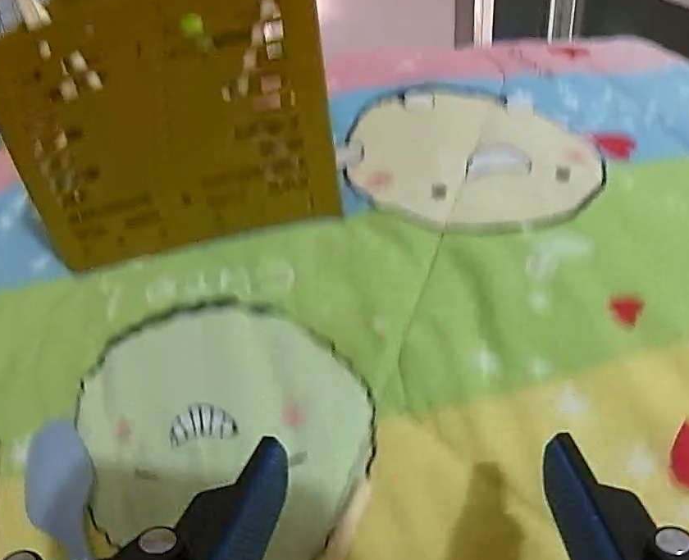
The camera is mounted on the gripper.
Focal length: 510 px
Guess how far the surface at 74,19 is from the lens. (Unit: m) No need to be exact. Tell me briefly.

Along the camera's viewing axis, the surface at 74,19 is 0.16 meters out.

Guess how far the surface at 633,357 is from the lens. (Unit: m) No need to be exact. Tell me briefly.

Along the camera's viewing axis, the surface at 633,357 is 0.15 meters out.

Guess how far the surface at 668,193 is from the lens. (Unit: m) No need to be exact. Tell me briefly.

Along the camera's viewing axis, the surface at 668,193 is 0.21 meters out.

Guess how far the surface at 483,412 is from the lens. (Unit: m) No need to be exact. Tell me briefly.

Along the camera's viewing axis, the surface at 483,412 is 0.15 meters out.

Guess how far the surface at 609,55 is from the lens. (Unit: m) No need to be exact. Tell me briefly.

Along the camera's viewing axis, the surface at 609,55 is 0.35 meters out.

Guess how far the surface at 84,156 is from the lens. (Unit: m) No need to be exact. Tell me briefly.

Along the camera's viewing axis, the surface at 84,156 is 0.20 meters out.

